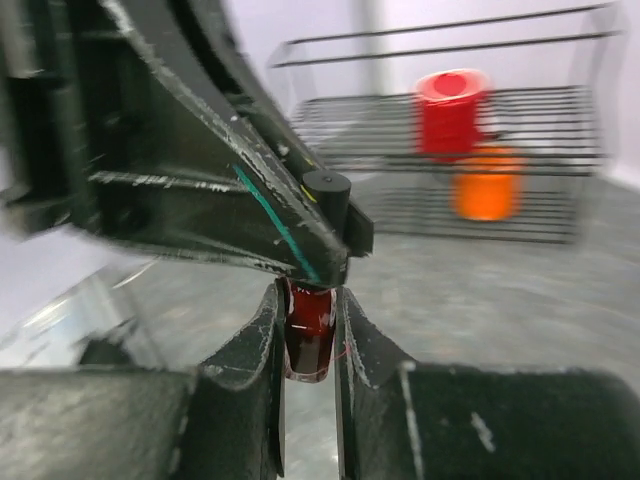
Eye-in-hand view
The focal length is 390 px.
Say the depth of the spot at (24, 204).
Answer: About 0.111 meters.
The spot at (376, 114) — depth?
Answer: About 0.852 meters.
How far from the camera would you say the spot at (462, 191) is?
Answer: About 0.576 meters.
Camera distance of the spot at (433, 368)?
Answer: About 0.035 meters.
